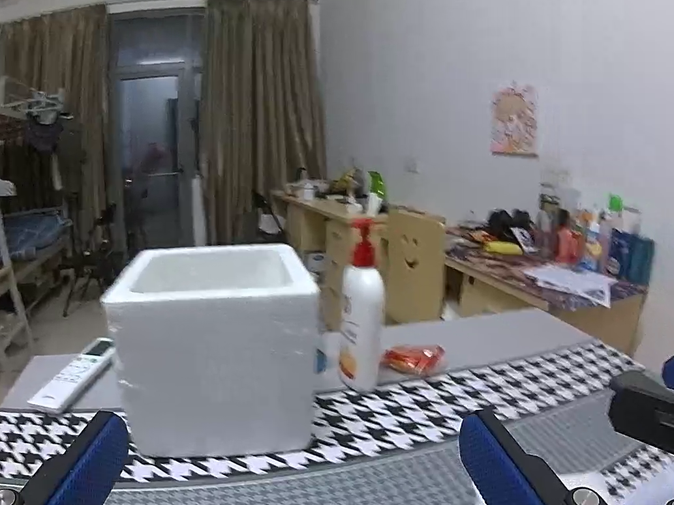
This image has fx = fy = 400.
**From where the camera stands, is the white remote at pixel column 55, row 397 or the small red packet at pixel column 404, row 359 closer?**
Closer: the white remote

**Give your best guess for how wide the white foam box at pixel column 215, row 330 is.**
Maybe 16.6 centimetres.

**I'd like the distance from the camera to the white foam box at pixel column 215, row 330.**
Somewhere near 30.9 centimetres.

**dist the small red packet at pixel column 404, row 359 to the white remote at pixel column 55, row 397?**
Around 43.3 centimetres, point to point.

